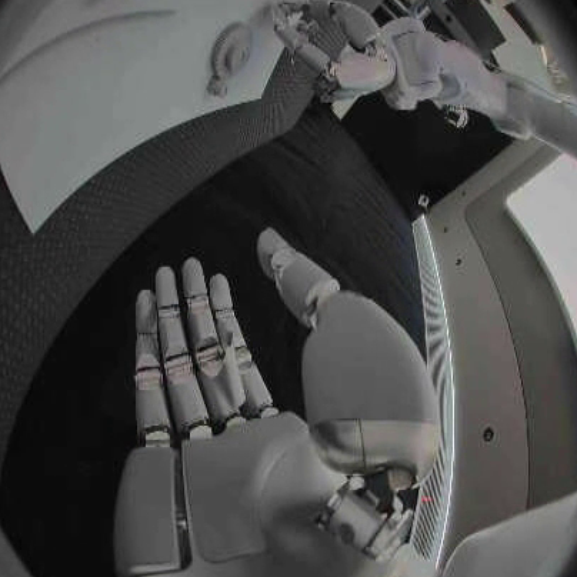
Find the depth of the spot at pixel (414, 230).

about 2.59 metres

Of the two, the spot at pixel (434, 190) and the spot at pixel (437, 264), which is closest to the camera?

the spot at pixel (437, 264)

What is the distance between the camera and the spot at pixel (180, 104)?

about 0.16 metres

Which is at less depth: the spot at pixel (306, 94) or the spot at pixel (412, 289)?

the spot at pixel (306, 94)

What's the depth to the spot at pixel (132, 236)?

about 0.22 metres

